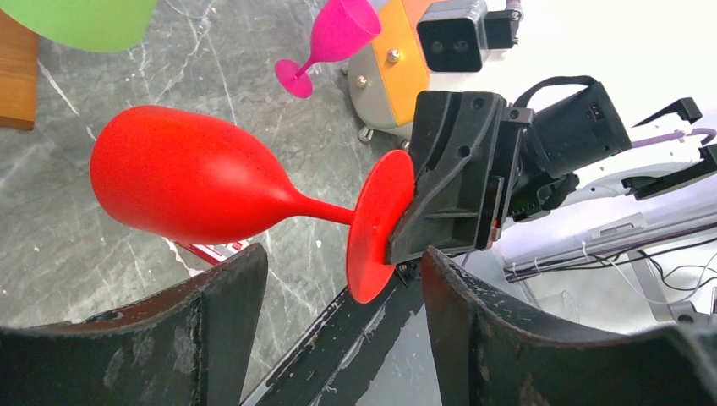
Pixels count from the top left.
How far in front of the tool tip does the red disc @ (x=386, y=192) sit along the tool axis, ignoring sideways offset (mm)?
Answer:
36mm
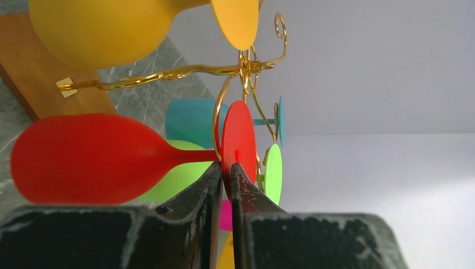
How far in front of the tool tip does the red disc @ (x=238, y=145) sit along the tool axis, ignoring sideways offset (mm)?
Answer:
15mm
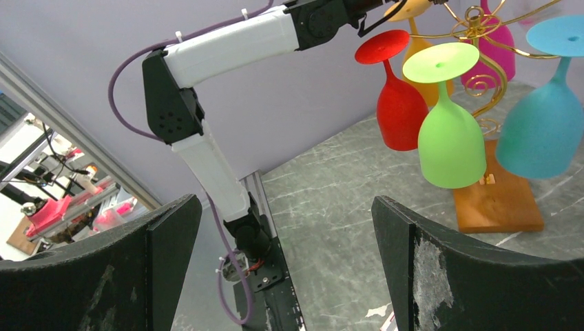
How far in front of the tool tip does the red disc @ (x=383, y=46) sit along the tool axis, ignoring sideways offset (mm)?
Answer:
295mm
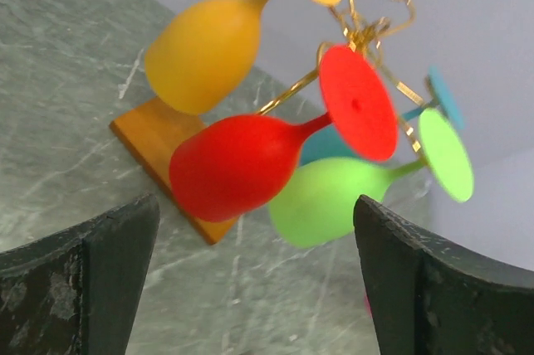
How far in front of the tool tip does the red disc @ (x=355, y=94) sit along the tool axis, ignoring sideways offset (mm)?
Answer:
83mm
